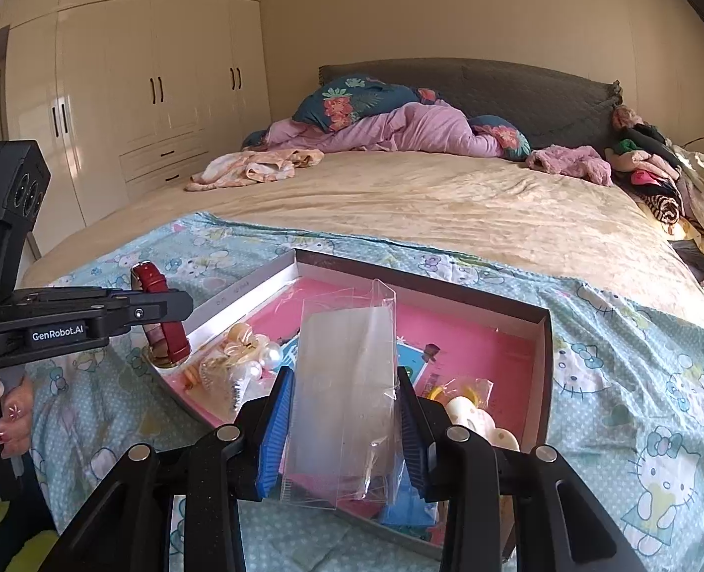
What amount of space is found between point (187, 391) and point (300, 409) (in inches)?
6.78

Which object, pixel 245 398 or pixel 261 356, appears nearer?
pixel 245 398

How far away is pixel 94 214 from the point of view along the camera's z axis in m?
1.476

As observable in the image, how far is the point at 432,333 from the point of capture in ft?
0.916

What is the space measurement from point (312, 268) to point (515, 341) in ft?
0.804

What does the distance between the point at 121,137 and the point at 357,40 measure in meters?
1.899

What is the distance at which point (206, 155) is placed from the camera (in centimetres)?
217.2

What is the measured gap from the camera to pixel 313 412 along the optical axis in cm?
10.4

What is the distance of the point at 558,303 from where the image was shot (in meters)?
0.298

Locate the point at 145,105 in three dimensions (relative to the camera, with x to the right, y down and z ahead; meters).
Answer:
(-1.459, -1.326, 1.525)

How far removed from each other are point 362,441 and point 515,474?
0.053 metres

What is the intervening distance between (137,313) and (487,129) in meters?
1.518

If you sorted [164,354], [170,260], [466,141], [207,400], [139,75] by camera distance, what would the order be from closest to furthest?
[164,354], [207,400], [170,260], [466,141], [139,75]

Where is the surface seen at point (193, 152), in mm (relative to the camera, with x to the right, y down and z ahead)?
(-1265, -1097, 2051)

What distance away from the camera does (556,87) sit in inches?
48.27

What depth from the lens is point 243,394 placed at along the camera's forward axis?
18.8 cm

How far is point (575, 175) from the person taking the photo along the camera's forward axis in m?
0.995

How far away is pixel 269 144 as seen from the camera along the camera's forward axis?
1.309m

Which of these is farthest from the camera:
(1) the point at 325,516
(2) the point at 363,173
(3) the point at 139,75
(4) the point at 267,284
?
(3) the point at 139,75

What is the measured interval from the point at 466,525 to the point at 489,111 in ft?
6.628

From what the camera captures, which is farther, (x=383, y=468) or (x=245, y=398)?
(x=245, y=398)

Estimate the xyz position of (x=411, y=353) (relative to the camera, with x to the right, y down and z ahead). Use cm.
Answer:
(5.2, 5.8, 25.6)

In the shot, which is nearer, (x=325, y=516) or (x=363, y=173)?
(x=325, y=516)
